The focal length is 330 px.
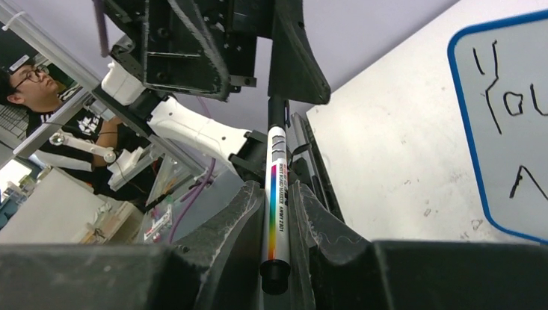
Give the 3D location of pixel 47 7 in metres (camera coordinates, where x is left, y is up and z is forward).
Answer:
(0.442, 0.289, 0.632)

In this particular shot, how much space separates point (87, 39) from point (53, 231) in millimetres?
2357

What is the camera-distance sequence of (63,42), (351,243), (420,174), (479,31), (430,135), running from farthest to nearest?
(63,42) > (430,135) > (420,174) > (479,31) > (351,243)

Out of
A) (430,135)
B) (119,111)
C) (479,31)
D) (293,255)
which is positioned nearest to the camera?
(293,255)

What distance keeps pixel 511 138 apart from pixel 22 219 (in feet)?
9.787

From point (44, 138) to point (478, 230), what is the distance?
3.239ft

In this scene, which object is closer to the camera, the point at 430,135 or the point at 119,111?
the point at 430,135

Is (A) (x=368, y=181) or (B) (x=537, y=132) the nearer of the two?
(B) (x=537, y=132)

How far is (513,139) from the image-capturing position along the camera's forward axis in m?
0.261

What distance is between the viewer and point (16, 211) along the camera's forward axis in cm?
245.9

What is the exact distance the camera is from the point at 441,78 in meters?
0.553

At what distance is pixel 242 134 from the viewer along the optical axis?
53.2 centimetres

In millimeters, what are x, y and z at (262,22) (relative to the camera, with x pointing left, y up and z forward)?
(10, 113, 274)

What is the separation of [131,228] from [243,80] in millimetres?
2484

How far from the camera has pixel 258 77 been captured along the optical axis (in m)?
0.755

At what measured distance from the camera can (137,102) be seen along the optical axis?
0.576 metres

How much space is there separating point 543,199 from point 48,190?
321.6 cm

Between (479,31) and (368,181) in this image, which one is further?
(368,181)

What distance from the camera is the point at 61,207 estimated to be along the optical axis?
2666 millimetres

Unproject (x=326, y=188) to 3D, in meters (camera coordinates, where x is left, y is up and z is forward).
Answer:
(-0.092, -0.059, 0.568)

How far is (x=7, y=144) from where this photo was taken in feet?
9.322

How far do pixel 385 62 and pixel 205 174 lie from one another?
0.528 m

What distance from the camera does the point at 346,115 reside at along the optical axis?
67.0 cm
